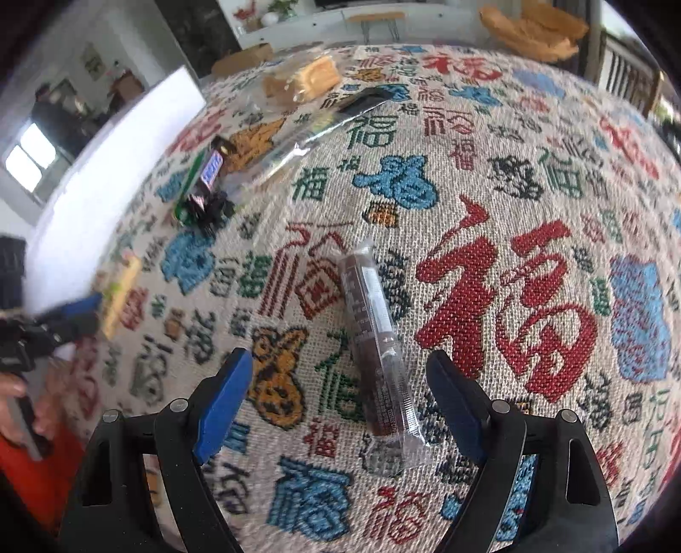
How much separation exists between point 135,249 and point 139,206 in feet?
0.28

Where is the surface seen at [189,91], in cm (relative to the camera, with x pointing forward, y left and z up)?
(31.9, 26.0, 33.6)

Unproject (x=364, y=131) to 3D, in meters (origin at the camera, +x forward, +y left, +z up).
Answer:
(0.208, -0.025, 0.135)

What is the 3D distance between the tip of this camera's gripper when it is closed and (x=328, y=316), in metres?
0.02

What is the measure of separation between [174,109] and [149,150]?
9.1 centimetres

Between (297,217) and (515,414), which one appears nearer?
(515,414)

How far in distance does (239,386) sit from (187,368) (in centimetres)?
8.7

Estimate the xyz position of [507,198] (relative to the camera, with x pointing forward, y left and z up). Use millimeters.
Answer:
(148, -118, 57)

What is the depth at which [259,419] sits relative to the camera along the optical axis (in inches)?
4.98

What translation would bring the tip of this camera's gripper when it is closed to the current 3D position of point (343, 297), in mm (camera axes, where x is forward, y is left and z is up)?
(16, -3, 28)

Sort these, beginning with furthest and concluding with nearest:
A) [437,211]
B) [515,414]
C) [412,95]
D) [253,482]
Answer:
[412,95] → [437,211] → [253,482] → [515,414]

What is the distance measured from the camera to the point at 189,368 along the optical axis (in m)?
0.15

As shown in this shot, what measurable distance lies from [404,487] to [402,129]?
0.26 m

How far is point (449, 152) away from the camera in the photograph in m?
0.17

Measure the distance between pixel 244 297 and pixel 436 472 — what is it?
15.0 cm

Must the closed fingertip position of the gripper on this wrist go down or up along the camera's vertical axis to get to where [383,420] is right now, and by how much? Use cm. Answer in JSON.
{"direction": "down", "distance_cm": 2.5}

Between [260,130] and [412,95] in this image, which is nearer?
[412,95]

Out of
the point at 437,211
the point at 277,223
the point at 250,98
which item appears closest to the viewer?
the point at 437,211

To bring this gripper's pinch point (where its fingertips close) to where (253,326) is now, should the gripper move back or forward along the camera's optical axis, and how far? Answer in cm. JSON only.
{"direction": "forward", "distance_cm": 2.2}

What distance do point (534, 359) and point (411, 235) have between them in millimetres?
102

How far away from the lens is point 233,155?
243 millimetres

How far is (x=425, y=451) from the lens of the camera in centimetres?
10.2

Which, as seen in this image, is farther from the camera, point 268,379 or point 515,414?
point 268,379

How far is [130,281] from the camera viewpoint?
198mm

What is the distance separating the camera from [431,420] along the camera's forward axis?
0.11 m

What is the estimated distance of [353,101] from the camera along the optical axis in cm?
20.8

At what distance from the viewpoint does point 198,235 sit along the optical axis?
0.660 feet
